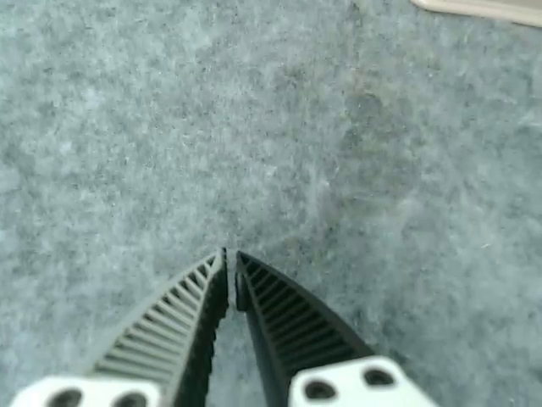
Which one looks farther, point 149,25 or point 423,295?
point 149,25

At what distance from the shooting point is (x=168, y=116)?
0.17m

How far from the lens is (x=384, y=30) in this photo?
18.8cm

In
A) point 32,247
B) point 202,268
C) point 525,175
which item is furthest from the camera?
point 525,175

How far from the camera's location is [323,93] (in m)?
0.18

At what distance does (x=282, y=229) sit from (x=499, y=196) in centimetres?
9.7

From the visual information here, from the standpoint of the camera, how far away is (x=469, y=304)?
0.16m

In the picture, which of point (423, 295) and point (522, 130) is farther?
point (522, 130)

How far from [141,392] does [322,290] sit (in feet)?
0.31

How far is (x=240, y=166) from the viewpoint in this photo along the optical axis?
16.5cm

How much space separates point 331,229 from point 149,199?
0.08 m

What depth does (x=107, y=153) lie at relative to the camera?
163 millimetres

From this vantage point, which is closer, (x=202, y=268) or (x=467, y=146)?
(x=202, y=268)

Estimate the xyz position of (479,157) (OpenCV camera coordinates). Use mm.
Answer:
(94, -21, 173)

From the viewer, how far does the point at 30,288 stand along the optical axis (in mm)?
147

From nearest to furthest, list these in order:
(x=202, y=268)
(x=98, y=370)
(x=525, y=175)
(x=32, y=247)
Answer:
(x=98, y=370) → (x=202, y=268) → (x=32, y=247) → (x=525, y=175)

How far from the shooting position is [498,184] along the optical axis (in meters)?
0.17

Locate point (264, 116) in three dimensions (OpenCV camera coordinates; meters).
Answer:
(-0.003, -0.039, 0.172)

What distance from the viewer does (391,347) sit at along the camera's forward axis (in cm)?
15.1

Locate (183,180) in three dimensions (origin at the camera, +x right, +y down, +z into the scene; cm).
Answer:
(-3.7, -1.0, 16.2)

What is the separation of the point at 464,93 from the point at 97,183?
17.0 cm

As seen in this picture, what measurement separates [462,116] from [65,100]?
7.03 inches

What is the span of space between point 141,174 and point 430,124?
0.429 feet
